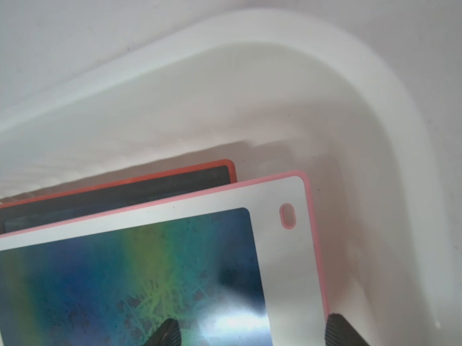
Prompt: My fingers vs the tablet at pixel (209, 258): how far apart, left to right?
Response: Left 1.1 cm.

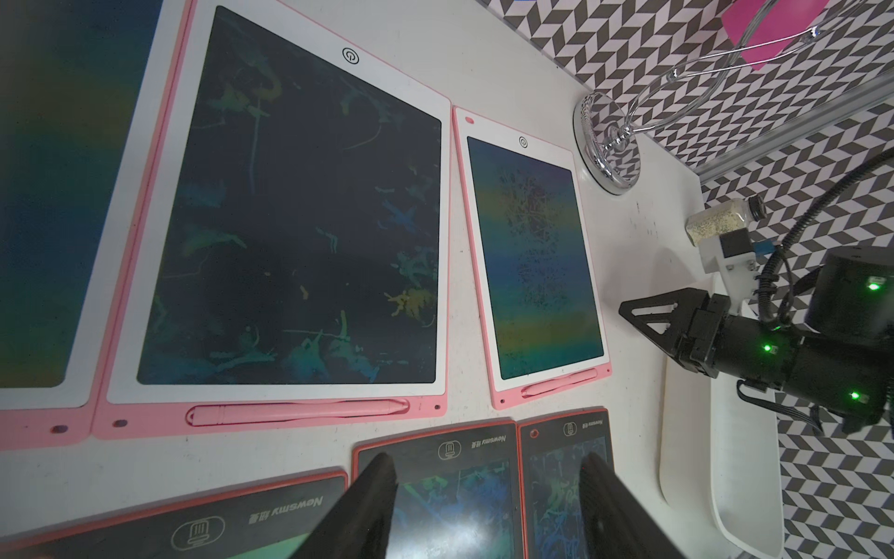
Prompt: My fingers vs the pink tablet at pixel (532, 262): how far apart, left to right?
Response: Right 7.3 cm.

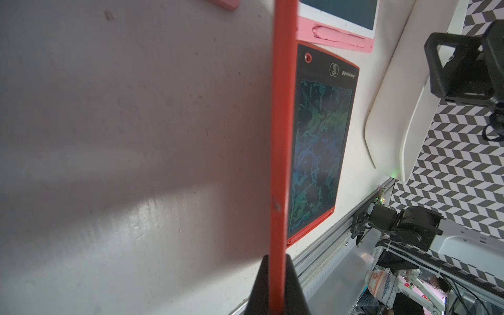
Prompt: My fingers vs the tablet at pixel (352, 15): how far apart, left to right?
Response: Right 9.4 cm.

